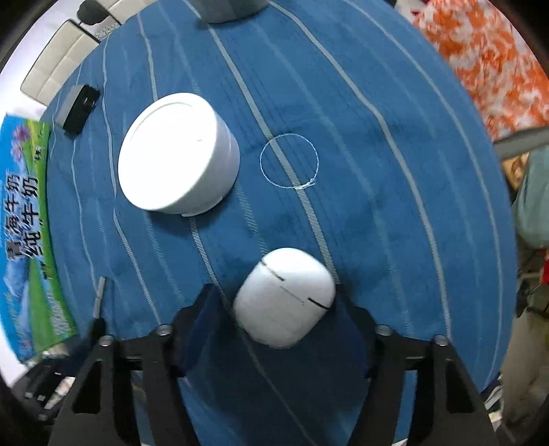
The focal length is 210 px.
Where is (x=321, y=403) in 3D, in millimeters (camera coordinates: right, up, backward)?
(35, -121, -111)

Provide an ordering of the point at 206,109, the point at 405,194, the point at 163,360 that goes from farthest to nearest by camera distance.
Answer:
the point at 405,194 > the point at 206,109 > the point at 163,360

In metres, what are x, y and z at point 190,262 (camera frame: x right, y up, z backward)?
(-0.050, -0.018, -0.120)

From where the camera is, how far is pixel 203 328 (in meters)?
0.085

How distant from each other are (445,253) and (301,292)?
0.095 meters

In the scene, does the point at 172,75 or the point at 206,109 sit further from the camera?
the point at 172,75

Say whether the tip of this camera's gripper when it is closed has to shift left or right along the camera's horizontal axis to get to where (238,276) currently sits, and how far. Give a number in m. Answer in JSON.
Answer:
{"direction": "left", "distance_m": 0.020}

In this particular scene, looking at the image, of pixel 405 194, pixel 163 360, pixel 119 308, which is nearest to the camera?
pixel 163 360

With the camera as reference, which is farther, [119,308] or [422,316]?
[119,308]

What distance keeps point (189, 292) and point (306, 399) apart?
0.110 meters

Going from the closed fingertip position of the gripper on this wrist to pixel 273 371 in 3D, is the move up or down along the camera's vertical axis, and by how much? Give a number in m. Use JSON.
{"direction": "down", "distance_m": 0.052}

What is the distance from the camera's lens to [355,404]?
0.108 metres

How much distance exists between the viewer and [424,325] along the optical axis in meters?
0.104

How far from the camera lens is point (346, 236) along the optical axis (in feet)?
0.356

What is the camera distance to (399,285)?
105 millimetres

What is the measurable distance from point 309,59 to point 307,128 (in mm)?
58

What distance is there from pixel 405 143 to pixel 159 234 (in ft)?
0.540

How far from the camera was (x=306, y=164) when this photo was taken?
0.361ft

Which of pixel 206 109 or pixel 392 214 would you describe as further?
pixel 392 214

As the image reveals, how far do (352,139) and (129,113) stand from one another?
17.4cm

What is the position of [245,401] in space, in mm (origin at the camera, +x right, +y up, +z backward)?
(-21, -125, -119)

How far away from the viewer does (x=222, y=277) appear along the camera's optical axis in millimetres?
118

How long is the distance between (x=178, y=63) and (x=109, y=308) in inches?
8.50

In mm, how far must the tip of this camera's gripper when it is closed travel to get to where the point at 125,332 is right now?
135

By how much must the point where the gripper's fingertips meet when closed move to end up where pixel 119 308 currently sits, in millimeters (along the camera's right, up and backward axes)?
(-127, -25, -3)

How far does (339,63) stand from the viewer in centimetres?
10.3

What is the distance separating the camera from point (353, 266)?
10.8cm
